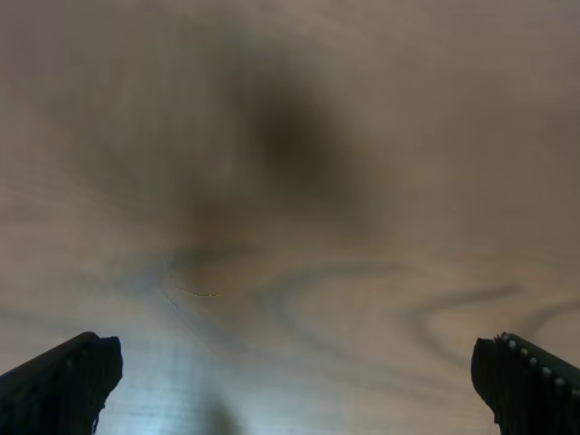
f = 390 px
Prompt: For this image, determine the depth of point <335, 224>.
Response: roughly 29.9 cm

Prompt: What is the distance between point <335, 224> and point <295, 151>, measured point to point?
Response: roughly 6.4 cm

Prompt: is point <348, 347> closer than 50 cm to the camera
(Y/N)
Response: Y

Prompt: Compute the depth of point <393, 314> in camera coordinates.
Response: roughly 29.2 cm

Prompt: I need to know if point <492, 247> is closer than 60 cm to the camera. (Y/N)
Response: Y

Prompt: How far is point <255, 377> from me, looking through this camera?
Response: roughly 26.7 cm

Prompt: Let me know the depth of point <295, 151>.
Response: roughly 30.5 cm

